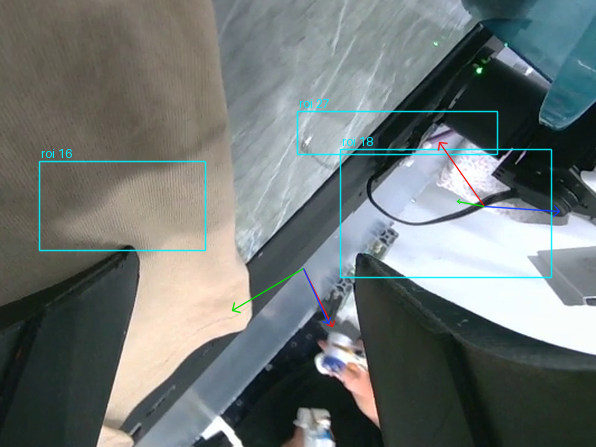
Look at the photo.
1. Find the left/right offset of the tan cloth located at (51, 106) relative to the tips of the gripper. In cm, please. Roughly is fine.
4 cm left.
